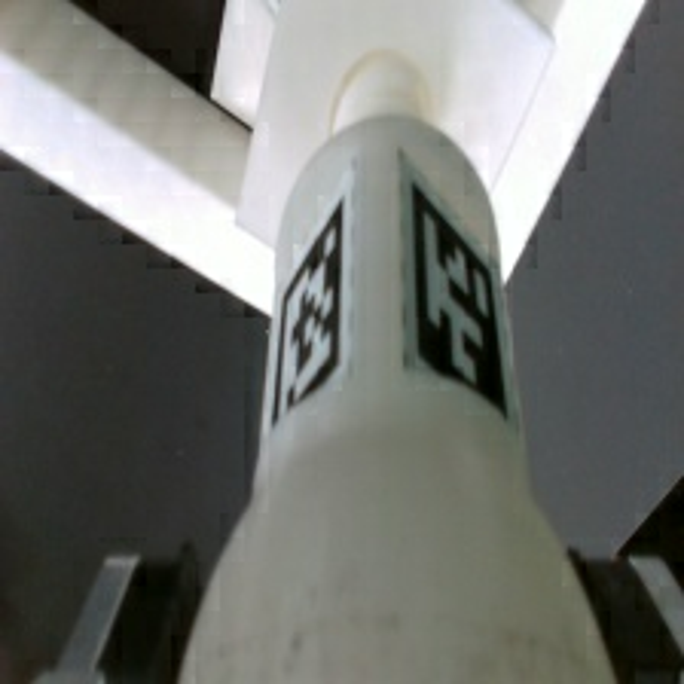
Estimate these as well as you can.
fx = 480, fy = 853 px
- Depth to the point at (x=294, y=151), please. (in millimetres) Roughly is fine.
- Approximately 125 mm.
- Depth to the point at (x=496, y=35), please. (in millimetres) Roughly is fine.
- Approximately 115 mm.
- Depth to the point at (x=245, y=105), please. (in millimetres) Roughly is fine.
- Approximately 168 mm.
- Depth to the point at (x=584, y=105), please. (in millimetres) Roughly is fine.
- Approximately 142 mm.
